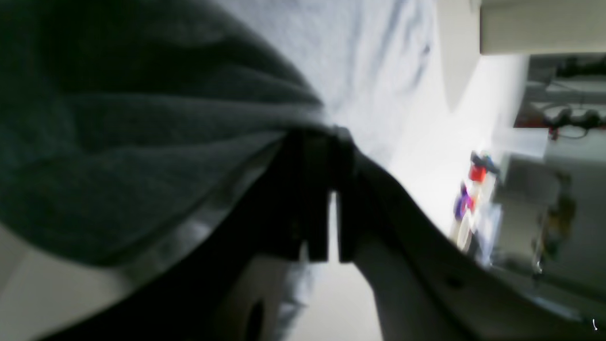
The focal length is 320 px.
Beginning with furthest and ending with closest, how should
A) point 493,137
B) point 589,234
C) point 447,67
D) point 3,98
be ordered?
1. point 589,234
2. point 493,137
3. point 447,67
4. point 3,98

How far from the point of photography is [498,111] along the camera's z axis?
90.2 cm

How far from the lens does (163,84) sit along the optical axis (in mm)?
137

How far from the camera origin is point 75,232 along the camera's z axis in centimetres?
12.4

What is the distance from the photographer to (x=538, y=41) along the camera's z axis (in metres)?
0.55

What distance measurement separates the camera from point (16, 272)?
0.13m

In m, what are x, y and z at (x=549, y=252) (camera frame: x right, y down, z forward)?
(2.987, 0.997, 3.553)

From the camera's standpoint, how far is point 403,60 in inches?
13.52

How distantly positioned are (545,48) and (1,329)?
0.76 metres

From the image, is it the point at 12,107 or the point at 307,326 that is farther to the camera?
the point at 307,326

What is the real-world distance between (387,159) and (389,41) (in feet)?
0.42

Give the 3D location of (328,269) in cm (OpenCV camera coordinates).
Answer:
(2.6, 9.8, 31.0)

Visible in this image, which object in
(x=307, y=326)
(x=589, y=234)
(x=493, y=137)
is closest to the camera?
(x=307, y=326)

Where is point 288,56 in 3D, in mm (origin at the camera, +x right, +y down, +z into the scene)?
(-9, -74, 209)

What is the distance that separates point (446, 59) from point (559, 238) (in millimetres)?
4293

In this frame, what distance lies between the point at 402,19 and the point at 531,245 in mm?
4253

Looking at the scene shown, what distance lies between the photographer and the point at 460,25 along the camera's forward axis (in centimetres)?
48.2

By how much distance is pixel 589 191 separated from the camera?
132.19 inches

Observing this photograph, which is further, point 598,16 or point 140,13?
point 598,16

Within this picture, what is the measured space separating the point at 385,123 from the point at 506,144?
738mm

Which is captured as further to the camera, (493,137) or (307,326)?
(493,137)

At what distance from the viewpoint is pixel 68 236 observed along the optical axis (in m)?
0.12

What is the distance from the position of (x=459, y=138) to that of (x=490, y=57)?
0.24 m
